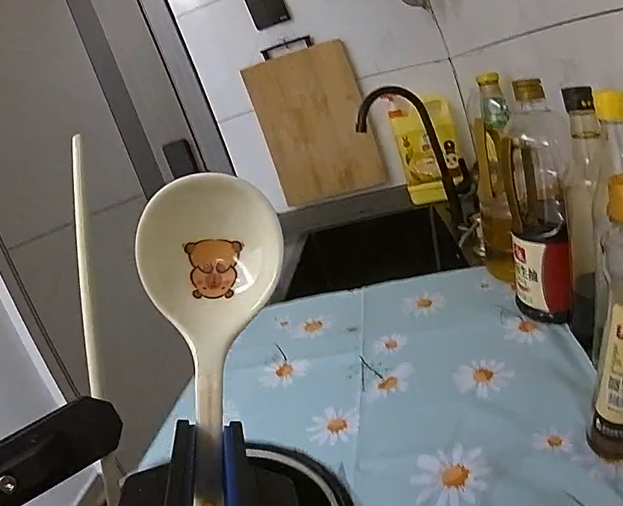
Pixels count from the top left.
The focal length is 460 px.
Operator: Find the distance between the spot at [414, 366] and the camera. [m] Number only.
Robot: 0.469
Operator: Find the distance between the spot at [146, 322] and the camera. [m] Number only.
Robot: 1.360
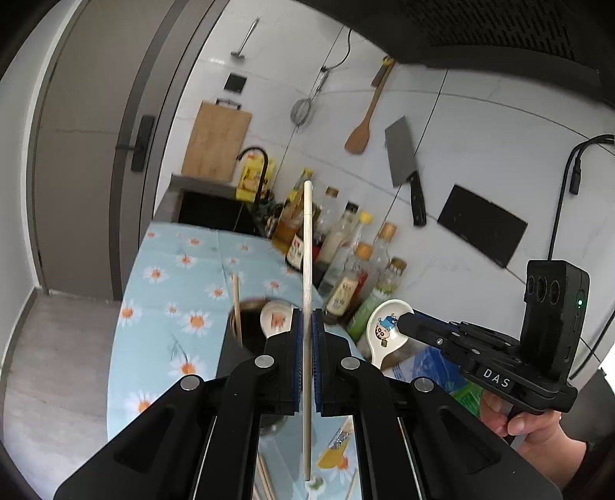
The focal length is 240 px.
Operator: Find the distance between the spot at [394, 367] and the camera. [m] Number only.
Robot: 0.381
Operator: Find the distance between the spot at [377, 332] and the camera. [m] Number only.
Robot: 0.184
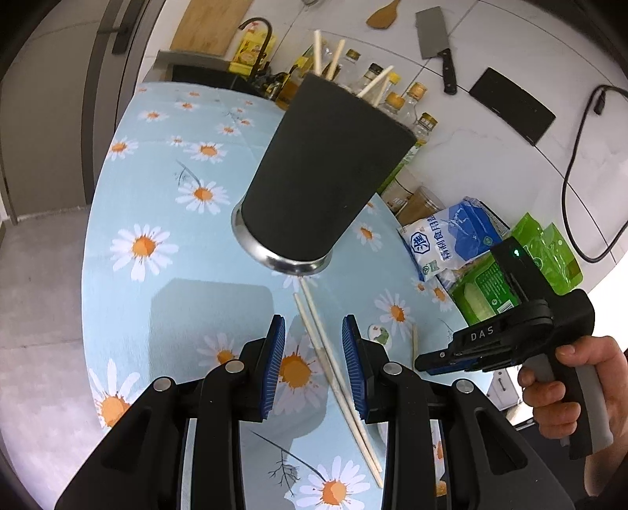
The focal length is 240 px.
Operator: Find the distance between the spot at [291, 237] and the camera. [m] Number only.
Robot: 0.210
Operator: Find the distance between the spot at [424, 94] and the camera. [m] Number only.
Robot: 0.403
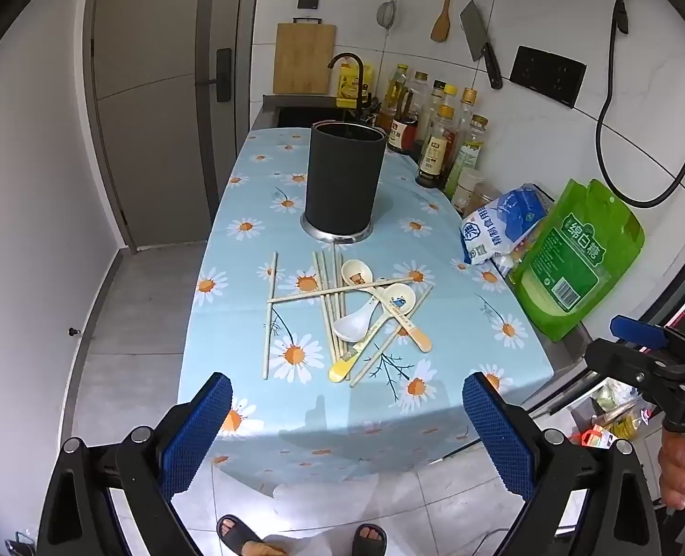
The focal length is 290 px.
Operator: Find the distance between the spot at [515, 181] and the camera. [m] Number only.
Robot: 0.462
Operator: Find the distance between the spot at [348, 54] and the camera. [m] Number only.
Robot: 0.907
